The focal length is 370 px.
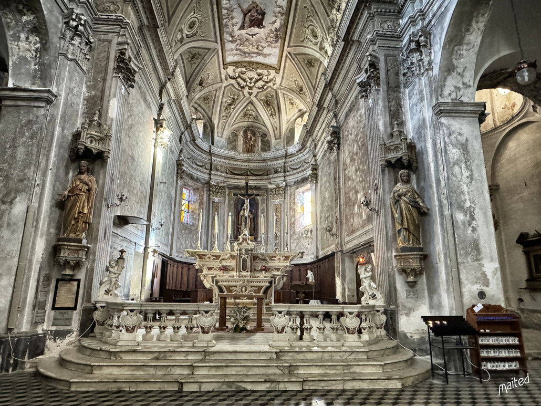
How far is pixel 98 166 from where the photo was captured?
345 inches

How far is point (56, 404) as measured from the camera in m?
4.72

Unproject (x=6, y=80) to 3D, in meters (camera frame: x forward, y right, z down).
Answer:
(8.52, -6.15, -2.85)

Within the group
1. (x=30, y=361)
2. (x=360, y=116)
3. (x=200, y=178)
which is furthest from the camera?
(x=200, y=178)

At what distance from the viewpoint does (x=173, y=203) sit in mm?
17500

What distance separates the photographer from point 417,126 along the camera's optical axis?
8938 millimetres

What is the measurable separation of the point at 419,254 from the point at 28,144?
28.5 ft

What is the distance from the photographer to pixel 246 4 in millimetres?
16016

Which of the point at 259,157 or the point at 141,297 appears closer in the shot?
the point at 141,297

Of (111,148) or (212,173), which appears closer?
(111,148)

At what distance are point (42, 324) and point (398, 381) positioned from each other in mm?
6900

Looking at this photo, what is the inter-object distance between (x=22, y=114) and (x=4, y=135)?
563 millimetres

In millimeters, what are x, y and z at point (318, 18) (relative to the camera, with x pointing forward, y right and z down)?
(15148, 1965, -7643)

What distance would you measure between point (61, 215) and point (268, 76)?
15.6 metres

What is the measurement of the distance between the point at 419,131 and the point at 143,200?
8978 mm

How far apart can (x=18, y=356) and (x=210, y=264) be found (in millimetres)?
6856

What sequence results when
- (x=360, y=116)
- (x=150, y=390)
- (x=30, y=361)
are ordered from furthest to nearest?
1. (x=360, y=116)
2. (x=30, y=361)
3. (x=150, y=390)

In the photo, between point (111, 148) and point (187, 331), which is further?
point (111, 148)

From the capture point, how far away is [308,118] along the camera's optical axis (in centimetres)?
1852

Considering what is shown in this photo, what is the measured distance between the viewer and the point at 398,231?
8.32 meters

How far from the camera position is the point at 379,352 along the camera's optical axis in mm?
6727

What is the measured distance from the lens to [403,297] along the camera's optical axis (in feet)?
27.5

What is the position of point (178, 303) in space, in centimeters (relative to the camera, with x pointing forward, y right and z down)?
(721, -181, 198)
